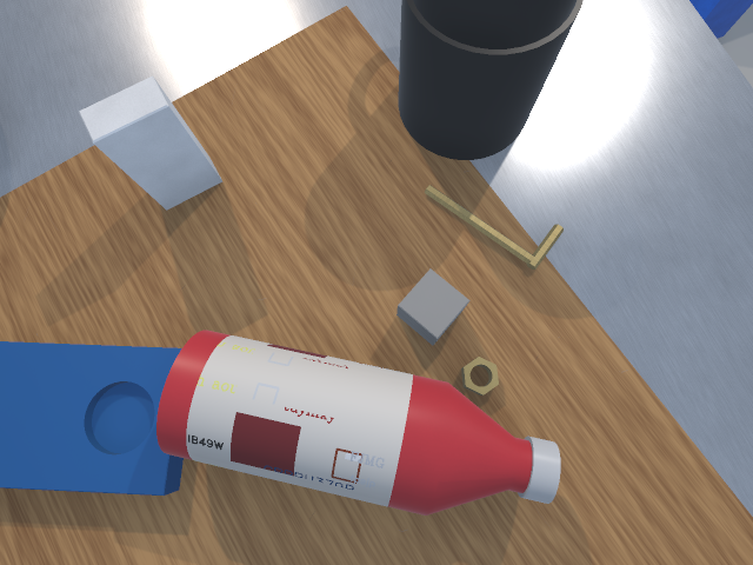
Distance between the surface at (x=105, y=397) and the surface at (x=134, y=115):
6.2 inches
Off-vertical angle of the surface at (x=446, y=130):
0°
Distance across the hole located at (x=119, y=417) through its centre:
1.6 inches
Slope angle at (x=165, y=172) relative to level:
90°
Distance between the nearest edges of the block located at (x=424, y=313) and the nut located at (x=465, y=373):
0.8 inches
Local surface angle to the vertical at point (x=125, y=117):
89°
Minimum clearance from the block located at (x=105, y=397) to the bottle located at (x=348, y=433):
0.3 inches
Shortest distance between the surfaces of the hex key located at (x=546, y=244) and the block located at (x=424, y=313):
1.8 inches
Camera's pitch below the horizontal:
75°
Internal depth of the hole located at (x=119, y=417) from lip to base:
0.3 inches
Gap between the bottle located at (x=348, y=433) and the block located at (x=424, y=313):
0.9 inches
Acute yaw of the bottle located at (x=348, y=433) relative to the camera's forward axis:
73°
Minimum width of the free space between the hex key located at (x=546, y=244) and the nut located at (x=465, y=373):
2.6 inches
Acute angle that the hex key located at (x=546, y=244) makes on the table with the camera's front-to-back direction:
47°
